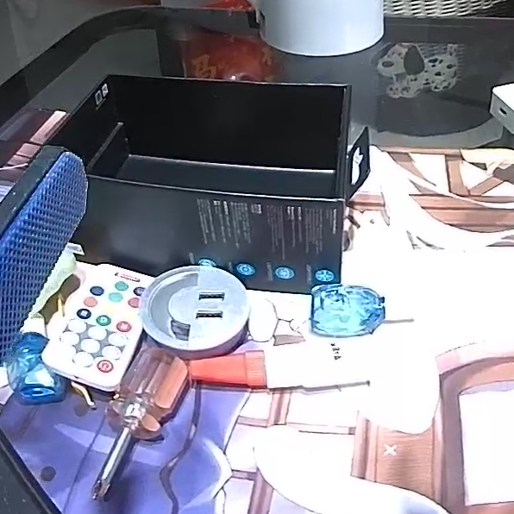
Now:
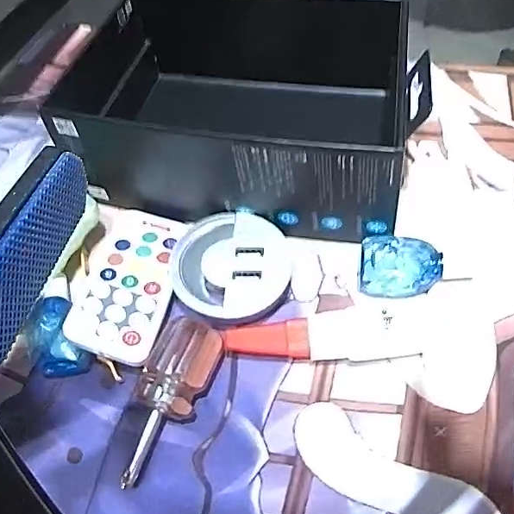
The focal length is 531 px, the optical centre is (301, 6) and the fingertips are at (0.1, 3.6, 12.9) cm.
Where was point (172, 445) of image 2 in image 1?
[140, 464]
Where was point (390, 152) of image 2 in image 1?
[333, 201]
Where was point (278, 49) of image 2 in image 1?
[237, 127]
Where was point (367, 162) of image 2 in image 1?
[313, 212]
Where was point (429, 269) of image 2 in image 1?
[373, 312]
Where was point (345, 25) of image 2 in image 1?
[295, 109]
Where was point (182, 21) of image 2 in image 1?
[152, 104]
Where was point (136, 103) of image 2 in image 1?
[112, 171]
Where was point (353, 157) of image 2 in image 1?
[300, 207]
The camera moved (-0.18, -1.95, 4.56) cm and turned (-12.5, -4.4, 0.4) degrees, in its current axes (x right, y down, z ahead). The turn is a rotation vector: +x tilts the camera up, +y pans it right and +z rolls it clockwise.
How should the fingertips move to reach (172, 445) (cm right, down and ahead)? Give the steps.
Match in image 1: (140, 464)
Lens distortion: large, but it mostly cancels out here
Corrected for the turn = (140, 464) rotated by (12.5, 4.4, -0.4) degrees = (205, 287)
Parallax in y = 287 - 445 = -158 px
Pixels from centre = 287 - 6 = 281 px
Depth = (focal length * move down - pixels from centre * move ahead) / parallax = (531 * (-1.95) - 281 * 4.56) / (-158) = (-1035.45 - 1281.36) / (-158) = -2316.81 / (-158) = 14.7 cm
Right of the camera ≈ -5.0 cm
Down from the camera ≈ 17.0 cm
From the fingertips = (right, down, depth) - fingertips = (-5.0, 17.0, 14.7) - (0.1, 3.6, 12.9) = (-5.1, 13.4, 1.8) cm
Would closing now pinch that exact spot? no
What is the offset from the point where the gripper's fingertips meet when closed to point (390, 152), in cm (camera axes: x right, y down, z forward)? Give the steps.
Match in image 1: (333, 201)
Lens distortion: too large to triangulate
Estimated depth ≈ 20.5 cm
Right of the camera ≈ 3.5 cm
Down from the camera ≈ 5.9 cm
From the fingertips = (right, down, depth) - fingertips = (3.5, 5.9, 20.5) - (0.1, 3.6, 12.9) = (3.4, 2.3, 7.6) cm
Would closing now pinch that exact spot? no
